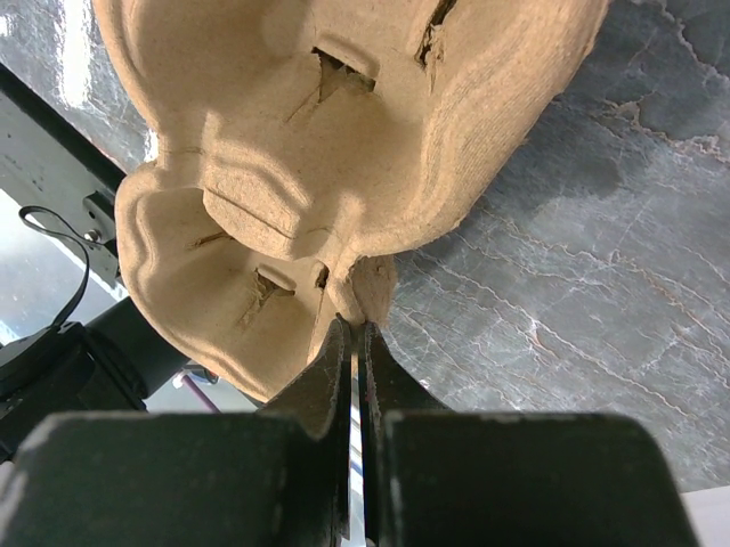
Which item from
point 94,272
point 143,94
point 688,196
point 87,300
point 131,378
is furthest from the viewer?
point 87,300

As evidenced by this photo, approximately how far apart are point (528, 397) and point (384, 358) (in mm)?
136

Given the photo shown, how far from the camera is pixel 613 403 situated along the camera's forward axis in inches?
7.73

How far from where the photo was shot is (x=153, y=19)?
10.8 centimetres

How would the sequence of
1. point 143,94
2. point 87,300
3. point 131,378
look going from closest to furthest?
point 143,94, point 131,378, point 87,300

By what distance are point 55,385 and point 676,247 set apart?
276 mm

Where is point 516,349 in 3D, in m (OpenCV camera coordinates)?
(0.071, 0.035, 0.206)

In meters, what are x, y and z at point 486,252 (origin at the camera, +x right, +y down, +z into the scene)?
(0.051, -0.009, 0.186)

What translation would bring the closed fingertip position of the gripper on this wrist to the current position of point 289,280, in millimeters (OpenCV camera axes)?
(-27, -18, 24)

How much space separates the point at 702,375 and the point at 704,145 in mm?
91

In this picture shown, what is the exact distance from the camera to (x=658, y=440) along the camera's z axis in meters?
0.195

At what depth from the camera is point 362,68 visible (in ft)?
0.421

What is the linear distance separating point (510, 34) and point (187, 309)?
0.157 m

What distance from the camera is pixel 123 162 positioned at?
10.92 inches

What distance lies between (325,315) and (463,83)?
0.089 metres

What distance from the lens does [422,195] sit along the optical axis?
0.105 metres

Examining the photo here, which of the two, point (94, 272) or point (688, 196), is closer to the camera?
point (688, 196)

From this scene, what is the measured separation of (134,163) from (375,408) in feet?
0.846

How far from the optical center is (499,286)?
192mm

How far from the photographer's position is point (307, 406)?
0.083 meters

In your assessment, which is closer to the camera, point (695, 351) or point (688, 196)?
point (688, 196)

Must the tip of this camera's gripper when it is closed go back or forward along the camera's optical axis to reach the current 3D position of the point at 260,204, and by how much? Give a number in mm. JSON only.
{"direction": "back", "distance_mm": 24}

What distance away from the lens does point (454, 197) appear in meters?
0.101

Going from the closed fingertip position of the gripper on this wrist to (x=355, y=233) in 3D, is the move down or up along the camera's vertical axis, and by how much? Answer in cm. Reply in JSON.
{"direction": "up", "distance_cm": 3.2}

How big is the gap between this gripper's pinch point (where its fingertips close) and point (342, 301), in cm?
1.9

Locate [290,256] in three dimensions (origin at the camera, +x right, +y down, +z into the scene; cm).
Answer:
(-2.1, -0.5, 13.2)
